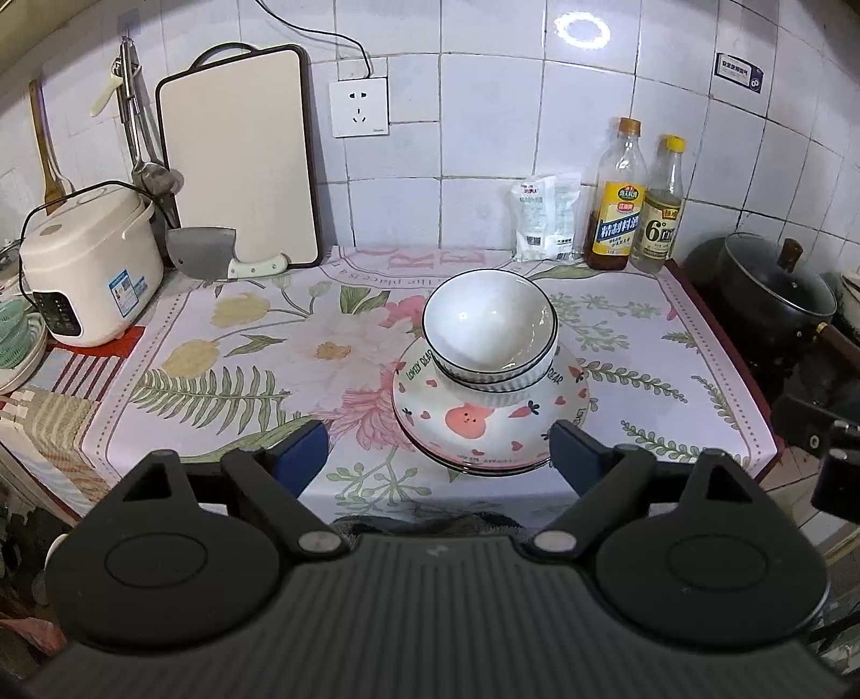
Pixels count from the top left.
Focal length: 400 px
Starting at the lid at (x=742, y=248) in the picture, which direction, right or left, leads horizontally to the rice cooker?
left
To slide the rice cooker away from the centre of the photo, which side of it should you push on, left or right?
right
